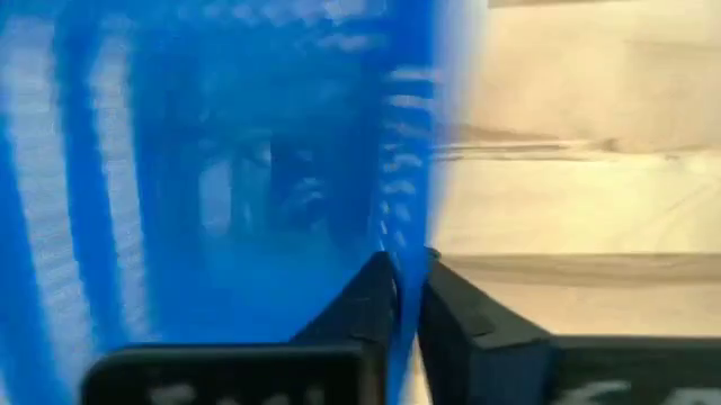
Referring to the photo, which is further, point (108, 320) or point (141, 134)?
point (108, 320)

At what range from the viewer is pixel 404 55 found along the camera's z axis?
121 mm

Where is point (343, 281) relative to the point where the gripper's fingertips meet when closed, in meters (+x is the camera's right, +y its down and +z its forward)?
(-0.020, 0.012, 0.037)

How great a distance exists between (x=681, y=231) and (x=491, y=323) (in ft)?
0.398

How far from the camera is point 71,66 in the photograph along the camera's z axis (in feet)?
0.423

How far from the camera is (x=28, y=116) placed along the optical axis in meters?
0.135

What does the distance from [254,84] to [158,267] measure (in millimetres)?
85

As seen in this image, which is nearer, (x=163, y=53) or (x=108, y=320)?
(x=163, y=53)

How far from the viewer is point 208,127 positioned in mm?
132

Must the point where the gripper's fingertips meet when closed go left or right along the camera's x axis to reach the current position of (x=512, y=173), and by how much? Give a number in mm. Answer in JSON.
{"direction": "right", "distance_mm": 43}

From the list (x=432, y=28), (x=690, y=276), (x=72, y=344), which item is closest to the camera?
(x=432, y=28)

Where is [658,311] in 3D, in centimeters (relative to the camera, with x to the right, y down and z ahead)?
(11.8, 4.3, 14.6)

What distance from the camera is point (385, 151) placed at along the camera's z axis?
5.11 inches

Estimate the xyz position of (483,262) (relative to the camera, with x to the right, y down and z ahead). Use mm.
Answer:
(47, 23, 145)

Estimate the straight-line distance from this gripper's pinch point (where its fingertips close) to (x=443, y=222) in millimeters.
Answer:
39

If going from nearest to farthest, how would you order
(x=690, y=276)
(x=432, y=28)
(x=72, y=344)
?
(x=432, y=28), (x=690, y=276), (x=72, y=344)

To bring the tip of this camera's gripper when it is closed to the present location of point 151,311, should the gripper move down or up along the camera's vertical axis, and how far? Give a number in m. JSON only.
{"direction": "down", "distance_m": 0.027}

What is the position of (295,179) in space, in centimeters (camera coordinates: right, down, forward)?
(-2.6, -0.9, 13.6)

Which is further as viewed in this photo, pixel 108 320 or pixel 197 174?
pixel 108 320

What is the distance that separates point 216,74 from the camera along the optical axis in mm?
126

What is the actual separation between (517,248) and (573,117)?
0.052 meters

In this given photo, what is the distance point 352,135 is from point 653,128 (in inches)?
4.17

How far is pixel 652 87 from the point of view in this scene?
4.83 inches

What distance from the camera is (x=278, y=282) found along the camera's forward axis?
14.8 centimetres

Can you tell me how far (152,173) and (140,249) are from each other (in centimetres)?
3.3

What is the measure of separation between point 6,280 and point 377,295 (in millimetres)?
171

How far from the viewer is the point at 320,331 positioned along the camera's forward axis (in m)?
0.061
